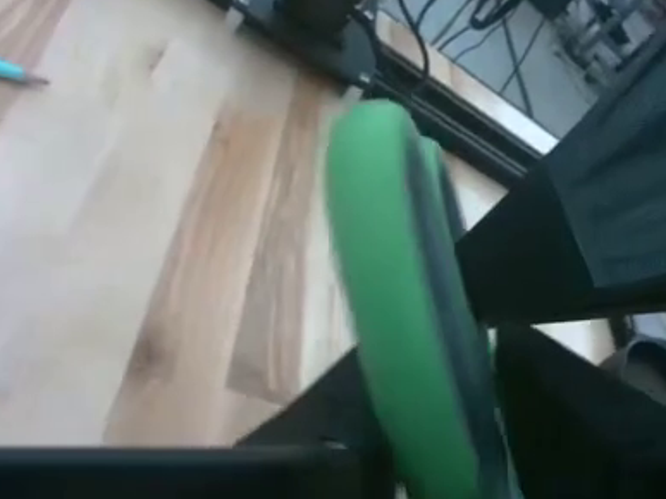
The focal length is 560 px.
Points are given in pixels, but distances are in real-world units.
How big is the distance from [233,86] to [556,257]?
32.6cm

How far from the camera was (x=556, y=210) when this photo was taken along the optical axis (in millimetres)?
104

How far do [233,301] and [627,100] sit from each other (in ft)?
0.757

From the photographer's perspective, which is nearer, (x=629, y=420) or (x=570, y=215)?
(x=629, y=420)

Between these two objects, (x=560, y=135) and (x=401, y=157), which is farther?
(x=560, y=135)

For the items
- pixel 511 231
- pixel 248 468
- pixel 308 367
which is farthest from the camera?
pixel 308 367

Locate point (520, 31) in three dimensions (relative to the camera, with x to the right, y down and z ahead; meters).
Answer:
(1.430, -1.662, 4.097)

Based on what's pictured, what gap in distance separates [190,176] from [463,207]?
0.246 metres

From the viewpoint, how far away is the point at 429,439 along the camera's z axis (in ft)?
0.233

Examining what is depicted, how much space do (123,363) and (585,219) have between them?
0.208 m

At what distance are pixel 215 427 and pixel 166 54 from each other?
23.8cm

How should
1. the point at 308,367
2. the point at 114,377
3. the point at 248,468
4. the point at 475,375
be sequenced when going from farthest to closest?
the point at 308,367
the point at 114,377
the point at 475,375
the point at 248,468

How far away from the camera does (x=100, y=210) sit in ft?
0.926

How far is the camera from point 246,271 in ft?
1.023

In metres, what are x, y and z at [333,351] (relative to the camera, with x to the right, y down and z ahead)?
(0.001, 0.057, 0.314)

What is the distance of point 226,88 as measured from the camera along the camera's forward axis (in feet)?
1.261

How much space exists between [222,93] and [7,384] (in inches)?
8.82

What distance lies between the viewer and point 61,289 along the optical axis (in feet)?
0.825

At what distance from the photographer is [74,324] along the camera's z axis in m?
0.247

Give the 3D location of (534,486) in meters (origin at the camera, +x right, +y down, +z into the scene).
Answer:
(0.030, 0.036, 0.082)

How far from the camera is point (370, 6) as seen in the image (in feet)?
1.729

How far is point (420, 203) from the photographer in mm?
78

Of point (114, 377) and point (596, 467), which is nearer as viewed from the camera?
point (596, 467)
